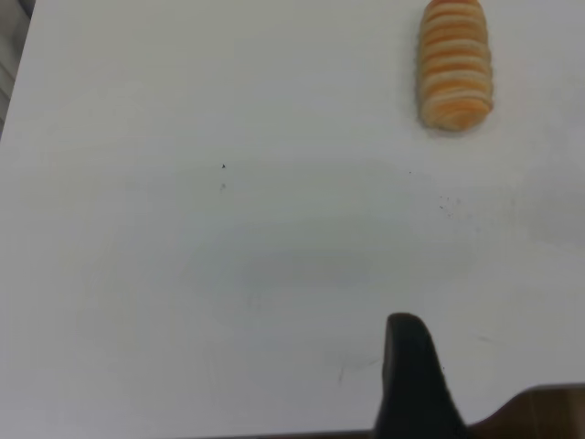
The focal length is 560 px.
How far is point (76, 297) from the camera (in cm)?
44.7
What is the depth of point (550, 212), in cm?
45.9
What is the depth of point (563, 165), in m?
0.479
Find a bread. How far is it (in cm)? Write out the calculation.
Location: (455, 87)
Opposite edges: (418, 65), (490, 65)
Apparent span = 490 - 418 = 72 px
Real span ≈ 6.2 cm
Distance from the camera = focal length * real span / apparent span = 560 * 6.2 / 72 = 48.2 cm
